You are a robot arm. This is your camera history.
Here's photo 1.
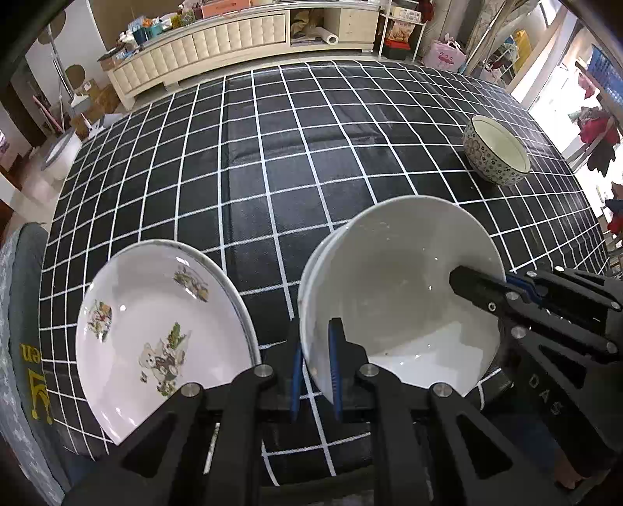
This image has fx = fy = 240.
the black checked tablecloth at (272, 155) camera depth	0.237 m
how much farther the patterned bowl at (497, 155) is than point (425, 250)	0.050 m
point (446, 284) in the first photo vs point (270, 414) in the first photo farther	Point (446, 284) in the first photo
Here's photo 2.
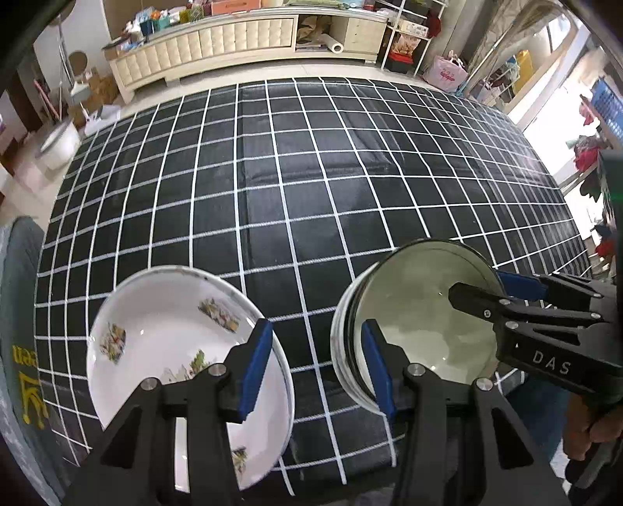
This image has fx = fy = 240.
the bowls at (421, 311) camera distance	0.140 m
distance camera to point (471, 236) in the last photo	0.236 m
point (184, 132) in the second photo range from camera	0.248 m
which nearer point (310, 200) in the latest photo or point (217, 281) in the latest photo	Point (217, 281) in the latest photo
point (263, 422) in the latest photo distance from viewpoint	0.139 m
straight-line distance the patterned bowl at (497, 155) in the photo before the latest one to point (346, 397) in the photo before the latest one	0.282 m
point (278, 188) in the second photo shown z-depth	0.227 m
